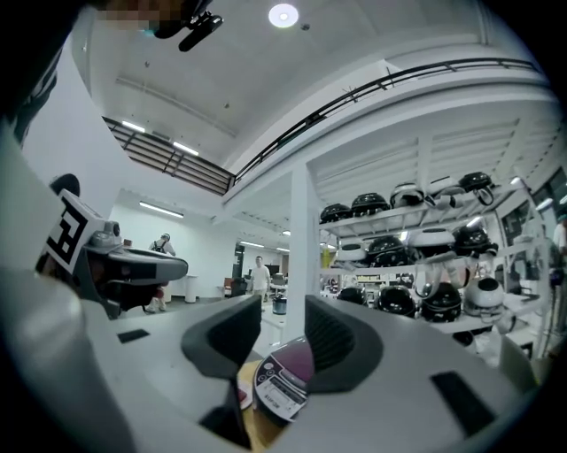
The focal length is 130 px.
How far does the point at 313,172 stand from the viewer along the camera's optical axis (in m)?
1.552

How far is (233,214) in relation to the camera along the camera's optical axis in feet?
10.331

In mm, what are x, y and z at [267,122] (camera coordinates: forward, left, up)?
(3262, 451, 3060)

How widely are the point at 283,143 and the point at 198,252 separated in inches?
149.81

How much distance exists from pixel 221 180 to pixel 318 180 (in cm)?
261.3

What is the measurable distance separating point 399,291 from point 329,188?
1988 mm

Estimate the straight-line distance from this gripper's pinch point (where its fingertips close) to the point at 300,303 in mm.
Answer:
1142

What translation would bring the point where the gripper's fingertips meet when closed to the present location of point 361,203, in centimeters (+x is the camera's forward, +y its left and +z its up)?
(87.3, -62.9, 24.9)

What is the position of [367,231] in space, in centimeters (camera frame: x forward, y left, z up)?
(136.3, -94.0, -3.6)

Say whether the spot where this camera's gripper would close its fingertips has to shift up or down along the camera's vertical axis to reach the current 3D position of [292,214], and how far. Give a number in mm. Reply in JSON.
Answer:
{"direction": "up", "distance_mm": 197}

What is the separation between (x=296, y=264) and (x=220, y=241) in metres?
3.783

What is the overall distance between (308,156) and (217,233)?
3.880 metres

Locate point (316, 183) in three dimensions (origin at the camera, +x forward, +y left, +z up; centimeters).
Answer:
(155.7, -40.3, 54.5)

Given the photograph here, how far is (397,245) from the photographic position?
0.800 m

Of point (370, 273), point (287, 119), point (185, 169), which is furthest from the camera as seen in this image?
point (287, 119)

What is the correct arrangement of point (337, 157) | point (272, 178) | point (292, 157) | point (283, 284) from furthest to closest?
point (283, 284) → point (272, 178) → point (292, 157) → point (337, 157)

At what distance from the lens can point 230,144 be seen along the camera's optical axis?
4746mm

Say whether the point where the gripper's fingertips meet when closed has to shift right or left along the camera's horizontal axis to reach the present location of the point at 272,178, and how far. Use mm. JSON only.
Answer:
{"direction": "left", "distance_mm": 158}

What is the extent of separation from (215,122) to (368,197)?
5.496 meters

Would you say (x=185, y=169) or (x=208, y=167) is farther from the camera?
(x=208, y=167)

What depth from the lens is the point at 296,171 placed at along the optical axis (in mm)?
1551

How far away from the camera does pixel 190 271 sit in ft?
11.195

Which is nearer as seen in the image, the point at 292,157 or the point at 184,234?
the point at 292,157

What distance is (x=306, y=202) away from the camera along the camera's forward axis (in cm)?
131.7

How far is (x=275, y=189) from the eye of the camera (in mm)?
2072

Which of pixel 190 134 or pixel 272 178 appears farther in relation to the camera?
pixel 190 134

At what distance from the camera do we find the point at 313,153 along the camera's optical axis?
1.429 m
